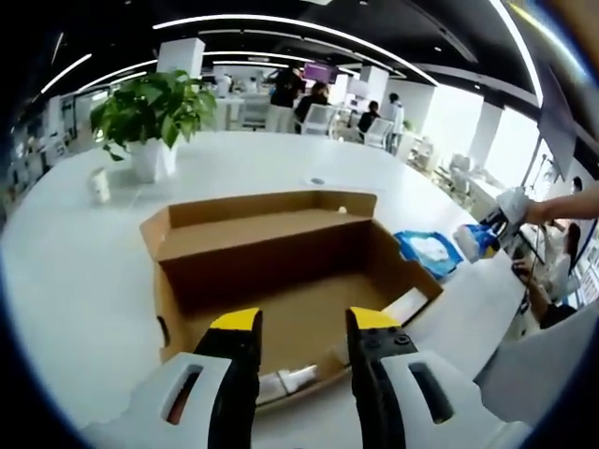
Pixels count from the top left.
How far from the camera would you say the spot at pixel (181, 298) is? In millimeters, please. 193 millimeters
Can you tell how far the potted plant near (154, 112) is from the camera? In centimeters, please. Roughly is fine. 28 centimeters
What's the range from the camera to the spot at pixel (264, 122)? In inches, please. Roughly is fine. 110 inches
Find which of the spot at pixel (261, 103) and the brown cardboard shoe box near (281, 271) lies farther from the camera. the spot at pixel (261, 103)
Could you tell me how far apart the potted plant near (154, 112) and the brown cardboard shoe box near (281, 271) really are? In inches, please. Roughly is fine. 17 inches
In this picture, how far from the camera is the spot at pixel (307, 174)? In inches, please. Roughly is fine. 23 inches
